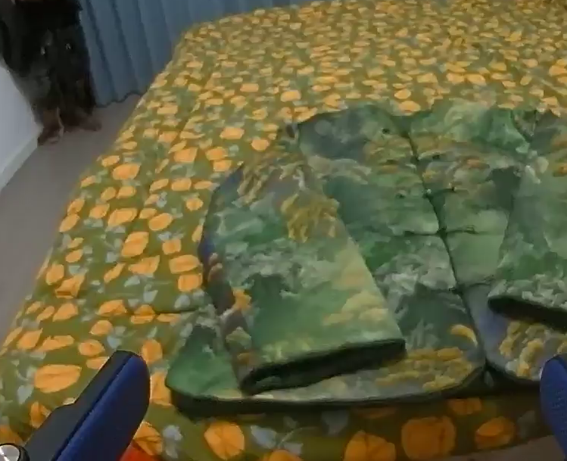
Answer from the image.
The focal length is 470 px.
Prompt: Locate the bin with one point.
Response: Not found.

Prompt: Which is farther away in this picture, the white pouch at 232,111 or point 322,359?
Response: No white pouch in view.

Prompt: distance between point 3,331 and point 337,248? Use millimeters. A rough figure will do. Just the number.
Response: 1329

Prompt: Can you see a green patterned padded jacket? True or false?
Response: True.

